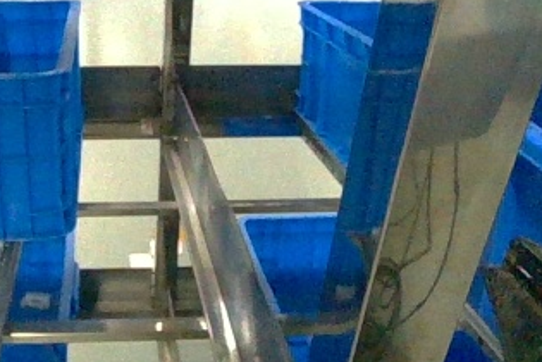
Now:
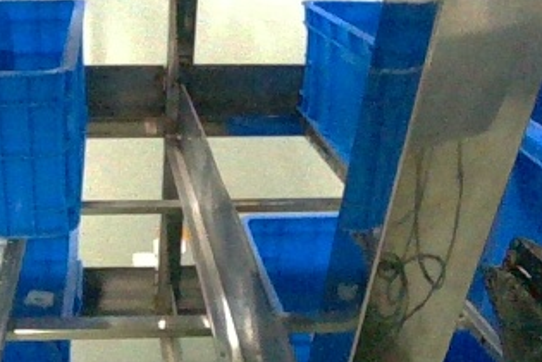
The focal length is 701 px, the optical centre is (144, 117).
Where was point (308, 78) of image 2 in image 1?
[305, 79]
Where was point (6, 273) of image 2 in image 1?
[2, 275]
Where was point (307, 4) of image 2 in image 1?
[303, 4]
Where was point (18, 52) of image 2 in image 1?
[13, 54]
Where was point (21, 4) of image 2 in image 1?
[16, 5]
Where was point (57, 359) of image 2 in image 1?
out of view
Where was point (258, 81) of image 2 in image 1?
[255, 82]
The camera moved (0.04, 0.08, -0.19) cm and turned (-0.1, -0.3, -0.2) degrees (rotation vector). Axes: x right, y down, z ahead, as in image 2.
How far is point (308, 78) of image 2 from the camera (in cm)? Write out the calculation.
Same point in image 1: (305, 79)
Lens distortion: small
Corrected for the turn = (305, 79) rotated by (0.1, 0.3, 0.2) degrees = (309, 78)
Shift in x = 309 - 308 = 1 px, too small to triangulate
Depth ~ 99.6 cm
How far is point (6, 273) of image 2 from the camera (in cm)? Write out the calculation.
Same point in image 1: (2, 275)
Lens distortion: small
Corrected for the turn = (2, 275) rotated by (0.1, 0.3, 0.2) degrees = (5, 273)
Shift in x = 5 - 6 = -1 px, too small to triangulate
Depth ~ 63.6 cm
